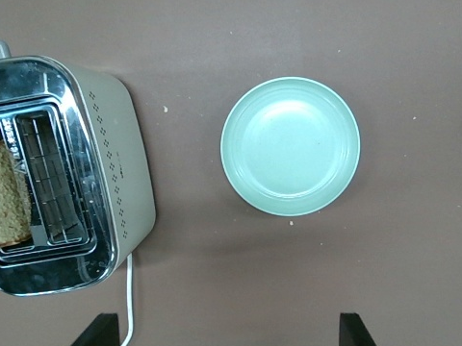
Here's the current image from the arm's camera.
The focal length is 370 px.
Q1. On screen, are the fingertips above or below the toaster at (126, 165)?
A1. In the frame, the fingertips are below the toaster at (126, 165).

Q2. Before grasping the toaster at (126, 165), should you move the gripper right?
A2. No.

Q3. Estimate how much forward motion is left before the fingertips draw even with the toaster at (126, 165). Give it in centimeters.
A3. That'd be 29.6cm.

